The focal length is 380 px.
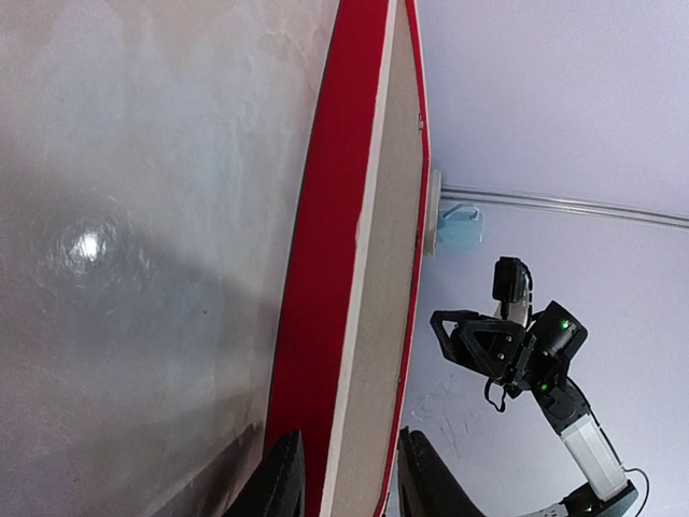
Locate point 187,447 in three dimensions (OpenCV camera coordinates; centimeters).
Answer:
(-3.2, 3.8, 6.7)

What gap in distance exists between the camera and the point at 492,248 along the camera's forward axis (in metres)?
0.89

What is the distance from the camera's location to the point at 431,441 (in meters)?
0.78

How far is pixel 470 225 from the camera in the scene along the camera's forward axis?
77.6cm

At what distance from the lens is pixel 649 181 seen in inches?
26.65

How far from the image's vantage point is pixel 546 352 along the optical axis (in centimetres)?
43.2

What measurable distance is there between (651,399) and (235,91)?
1062mm

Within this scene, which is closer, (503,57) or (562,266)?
(503,57)

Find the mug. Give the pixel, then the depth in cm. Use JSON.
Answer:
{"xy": [458, 226], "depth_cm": 78.4}

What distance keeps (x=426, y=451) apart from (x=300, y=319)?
5.1cm

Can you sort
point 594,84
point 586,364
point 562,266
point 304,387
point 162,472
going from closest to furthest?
point 162,472, point 304,387, point 594,84, point 586,364, point 562,266

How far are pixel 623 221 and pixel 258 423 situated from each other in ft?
3.49

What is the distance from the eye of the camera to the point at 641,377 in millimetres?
706

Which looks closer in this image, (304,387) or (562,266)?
(304,387)

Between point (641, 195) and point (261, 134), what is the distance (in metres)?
1.01

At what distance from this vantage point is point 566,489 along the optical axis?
0.68 meters

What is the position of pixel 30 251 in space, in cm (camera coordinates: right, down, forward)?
(-3.7, -0.1, 3.4)

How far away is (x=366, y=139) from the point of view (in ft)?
0.38
